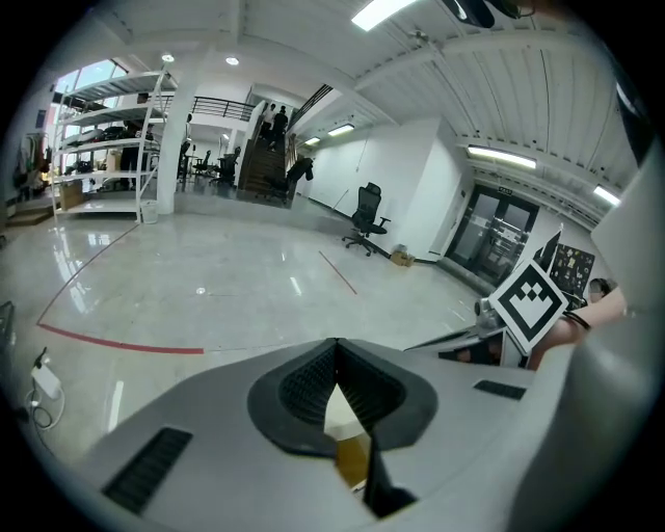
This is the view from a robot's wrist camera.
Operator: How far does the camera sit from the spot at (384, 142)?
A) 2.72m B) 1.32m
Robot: A)
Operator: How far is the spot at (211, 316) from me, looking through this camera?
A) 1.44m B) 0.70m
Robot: B)
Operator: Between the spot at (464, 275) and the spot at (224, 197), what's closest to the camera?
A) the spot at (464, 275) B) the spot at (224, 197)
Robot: B)
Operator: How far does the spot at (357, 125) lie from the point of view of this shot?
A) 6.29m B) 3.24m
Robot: B)
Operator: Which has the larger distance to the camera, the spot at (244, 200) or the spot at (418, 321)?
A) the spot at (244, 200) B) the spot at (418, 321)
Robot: A)
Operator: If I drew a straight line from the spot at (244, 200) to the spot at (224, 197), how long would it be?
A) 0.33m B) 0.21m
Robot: A)
